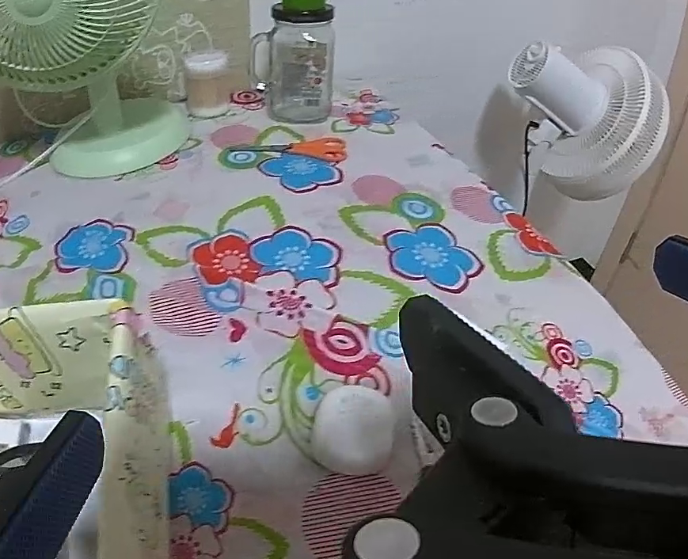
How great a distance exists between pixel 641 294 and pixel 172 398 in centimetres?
138.2

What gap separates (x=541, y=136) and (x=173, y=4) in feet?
1.952

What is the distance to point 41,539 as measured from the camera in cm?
7.1

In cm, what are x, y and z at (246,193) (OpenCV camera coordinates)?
(-9.1, -8.1, 44.9)

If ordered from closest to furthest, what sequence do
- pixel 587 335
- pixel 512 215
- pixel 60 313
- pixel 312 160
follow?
pixel 60 313
pixel 587 335
pixel 512 215
pixel 312 160

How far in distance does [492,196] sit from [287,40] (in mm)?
281

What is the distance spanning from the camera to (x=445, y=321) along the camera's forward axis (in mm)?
97

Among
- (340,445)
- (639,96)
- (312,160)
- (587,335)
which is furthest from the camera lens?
(639,96)

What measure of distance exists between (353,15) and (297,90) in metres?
0.209

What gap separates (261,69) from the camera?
0.638 metres

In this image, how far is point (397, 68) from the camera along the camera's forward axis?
0.728m

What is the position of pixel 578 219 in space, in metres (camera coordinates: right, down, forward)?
(0.662, -0.165, 1.250)

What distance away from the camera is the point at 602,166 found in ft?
2.209

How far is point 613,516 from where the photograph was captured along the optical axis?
0.169 ft

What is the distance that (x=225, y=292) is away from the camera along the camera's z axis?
351mm

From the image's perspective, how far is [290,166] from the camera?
1.599 feet

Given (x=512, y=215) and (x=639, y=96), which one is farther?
(x=639, y=96)

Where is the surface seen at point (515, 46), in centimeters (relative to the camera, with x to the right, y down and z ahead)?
(32.5, -42.5, 78.6)

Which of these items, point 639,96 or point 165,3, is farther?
point 639,96

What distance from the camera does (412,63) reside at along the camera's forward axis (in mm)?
733

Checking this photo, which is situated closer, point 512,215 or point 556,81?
point 512,215

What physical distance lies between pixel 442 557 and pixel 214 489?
8.82 inches
